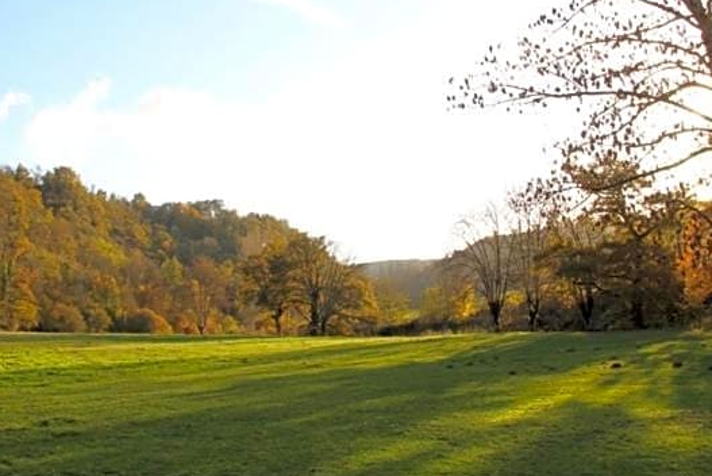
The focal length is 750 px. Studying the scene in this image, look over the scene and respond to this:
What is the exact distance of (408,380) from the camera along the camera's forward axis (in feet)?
71.7

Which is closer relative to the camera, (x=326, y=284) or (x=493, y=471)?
(x=493, y=471)

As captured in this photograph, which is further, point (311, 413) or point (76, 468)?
point (311, 413)

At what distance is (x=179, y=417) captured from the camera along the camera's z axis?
1460 cm

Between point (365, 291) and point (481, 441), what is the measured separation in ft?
218

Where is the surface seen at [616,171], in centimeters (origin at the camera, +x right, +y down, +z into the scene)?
(421, -108, 1232)

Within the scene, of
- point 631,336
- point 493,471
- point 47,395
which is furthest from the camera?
point 631,336

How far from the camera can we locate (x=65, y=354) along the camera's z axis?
29795 millimetres

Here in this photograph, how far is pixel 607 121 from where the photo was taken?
1227 centimetres

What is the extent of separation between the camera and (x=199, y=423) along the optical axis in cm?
1378

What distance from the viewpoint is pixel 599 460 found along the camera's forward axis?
34.2 feet

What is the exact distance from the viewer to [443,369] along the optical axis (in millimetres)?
25629

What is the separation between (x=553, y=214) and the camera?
12.4 meters

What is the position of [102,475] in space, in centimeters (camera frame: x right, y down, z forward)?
(-334, 312, 985)

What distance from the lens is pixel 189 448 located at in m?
11.5

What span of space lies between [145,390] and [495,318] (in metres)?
55.2

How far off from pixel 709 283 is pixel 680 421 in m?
26.9

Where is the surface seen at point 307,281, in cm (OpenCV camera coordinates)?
(-509, 459, 7868)

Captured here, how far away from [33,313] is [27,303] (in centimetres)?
109

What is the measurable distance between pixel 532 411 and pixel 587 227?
12.9ft

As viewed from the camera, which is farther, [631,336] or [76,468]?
[631,336]

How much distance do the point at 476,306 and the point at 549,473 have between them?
6999cm

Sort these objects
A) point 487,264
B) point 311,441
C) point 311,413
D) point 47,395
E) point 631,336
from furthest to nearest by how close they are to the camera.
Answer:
point 487,264 > point 631,336 > point 47,395 > point 311,413 > point 311,441
